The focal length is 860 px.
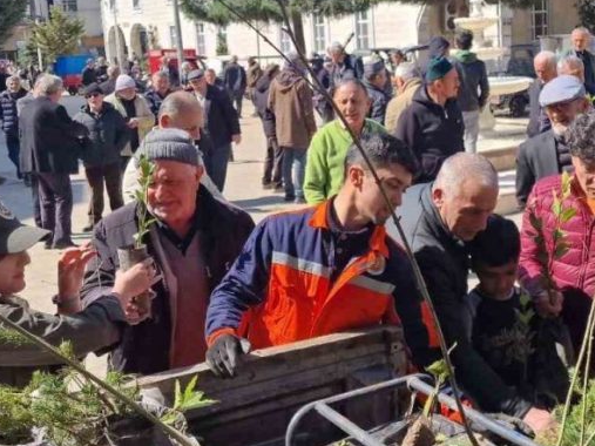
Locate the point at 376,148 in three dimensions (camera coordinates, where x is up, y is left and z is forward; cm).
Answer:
(26, -28, 301)

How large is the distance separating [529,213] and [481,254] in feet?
1.59

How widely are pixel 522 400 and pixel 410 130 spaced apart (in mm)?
4378

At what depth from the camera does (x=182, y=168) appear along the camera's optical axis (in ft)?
11.4

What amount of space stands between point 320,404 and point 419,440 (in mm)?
285

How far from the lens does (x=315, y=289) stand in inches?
114

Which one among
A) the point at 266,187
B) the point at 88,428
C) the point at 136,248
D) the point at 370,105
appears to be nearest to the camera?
the point at 88,428

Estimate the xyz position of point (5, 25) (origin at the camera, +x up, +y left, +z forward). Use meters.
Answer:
(7.98, 11.68, 35.41)

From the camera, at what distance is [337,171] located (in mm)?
5798

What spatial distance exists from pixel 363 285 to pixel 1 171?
13941mm

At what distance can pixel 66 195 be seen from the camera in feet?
30.3

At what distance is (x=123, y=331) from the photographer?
3.06 meters

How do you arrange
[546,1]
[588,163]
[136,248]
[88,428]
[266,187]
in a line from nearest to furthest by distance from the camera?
[88,428]
[136,248]
[588,163]
[266,187]
[546,1]

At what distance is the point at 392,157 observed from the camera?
2958 mm

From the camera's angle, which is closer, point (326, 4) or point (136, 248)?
point (136, 248)

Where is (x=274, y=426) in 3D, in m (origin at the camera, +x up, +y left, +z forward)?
(-0.56, 0.06, 2.43)

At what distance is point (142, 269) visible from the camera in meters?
2.72

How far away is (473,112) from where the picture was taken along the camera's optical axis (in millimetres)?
10240

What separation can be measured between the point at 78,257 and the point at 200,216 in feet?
2.87

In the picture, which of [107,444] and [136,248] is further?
[136,248]

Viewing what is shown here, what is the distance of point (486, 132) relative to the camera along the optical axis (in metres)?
16.0

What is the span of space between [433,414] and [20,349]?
1.07 meters

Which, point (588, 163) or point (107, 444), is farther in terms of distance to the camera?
point (588, 163)
